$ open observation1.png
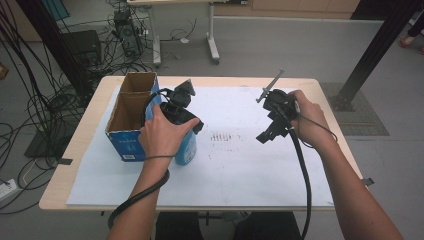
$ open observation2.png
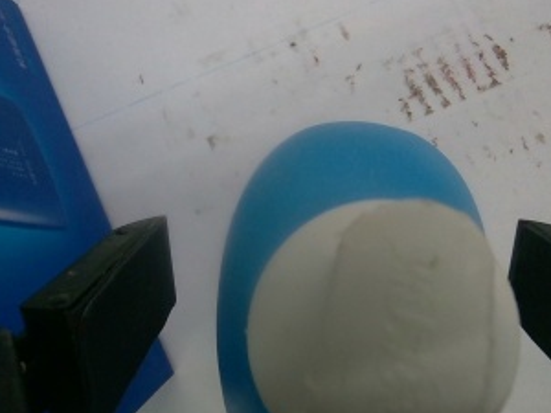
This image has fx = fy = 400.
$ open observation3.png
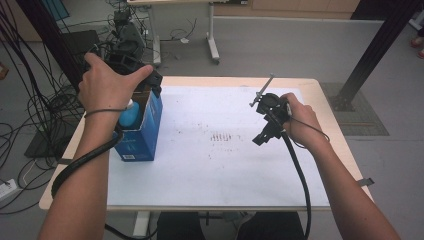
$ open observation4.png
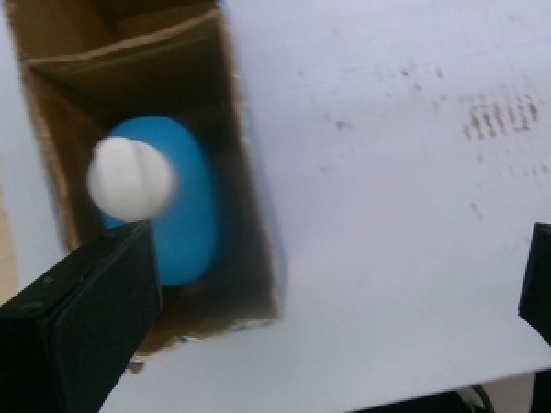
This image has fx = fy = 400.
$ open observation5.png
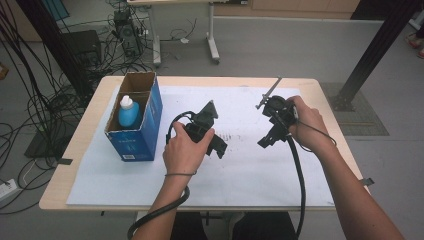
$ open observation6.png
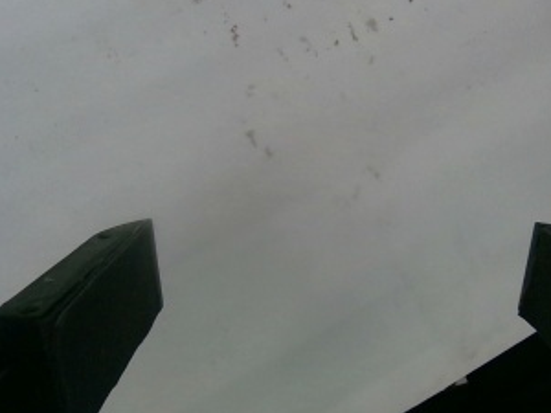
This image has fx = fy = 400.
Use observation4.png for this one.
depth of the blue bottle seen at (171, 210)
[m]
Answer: 0.178 m
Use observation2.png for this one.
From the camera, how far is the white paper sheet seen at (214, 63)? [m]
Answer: 0.244 m
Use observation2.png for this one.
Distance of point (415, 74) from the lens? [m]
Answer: 0.234 m
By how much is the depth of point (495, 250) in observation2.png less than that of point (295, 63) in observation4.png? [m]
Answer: 0.131 m
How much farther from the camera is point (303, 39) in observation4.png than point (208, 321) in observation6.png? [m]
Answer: 0.167 m
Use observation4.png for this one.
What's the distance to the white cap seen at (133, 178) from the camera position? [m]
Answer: 0.157 m
